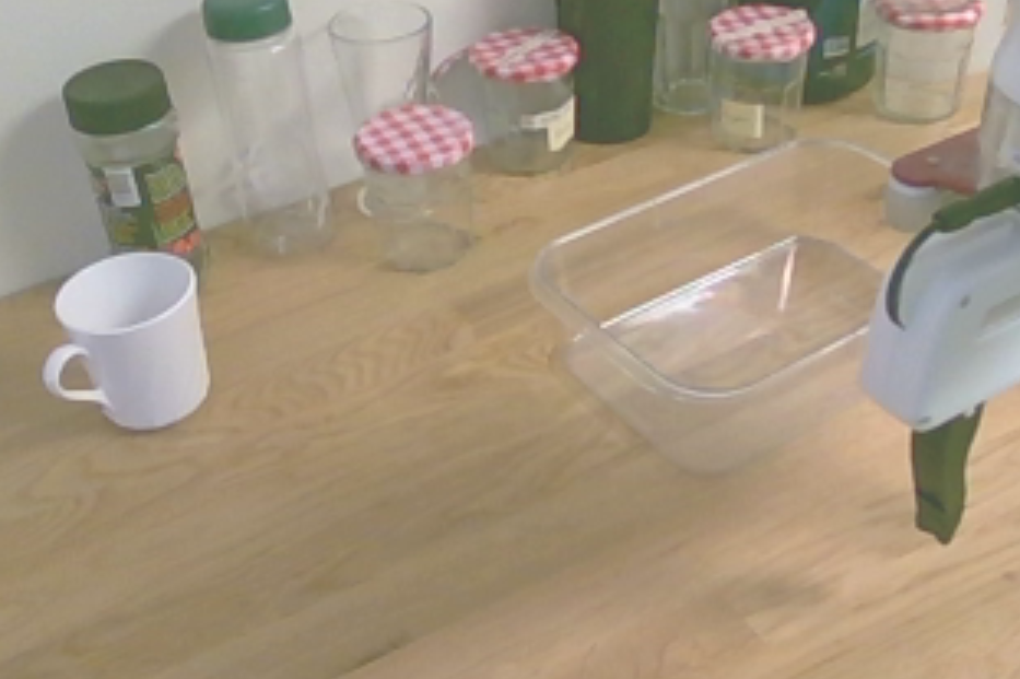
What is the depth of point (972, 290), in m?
0.492
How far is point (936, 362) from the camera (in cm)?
50.4
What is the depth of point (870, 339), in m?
0.524
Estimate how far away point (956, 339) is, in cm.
50.3
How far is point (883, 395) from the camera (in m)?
0.526
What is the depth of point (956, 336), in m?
0.502
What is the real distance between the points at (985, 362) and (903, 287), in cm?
6.0
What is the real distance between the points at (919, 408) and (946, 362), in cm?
2.2
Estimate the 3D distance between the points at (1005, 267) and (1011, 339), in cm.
4.3
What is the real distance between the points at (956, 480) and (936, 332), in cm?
10.9
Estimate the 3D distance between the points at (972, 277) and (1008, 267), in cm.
2.0
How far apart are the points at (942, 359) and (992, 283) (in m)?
0.035
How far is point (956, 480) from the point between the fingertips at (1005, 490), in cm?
7.0
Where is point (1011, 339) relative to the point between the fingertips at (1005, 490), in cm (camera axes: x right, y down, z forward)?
-3.7, -7.6, -10.3
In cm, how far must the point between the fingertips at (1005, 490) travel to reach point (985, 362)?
13.3
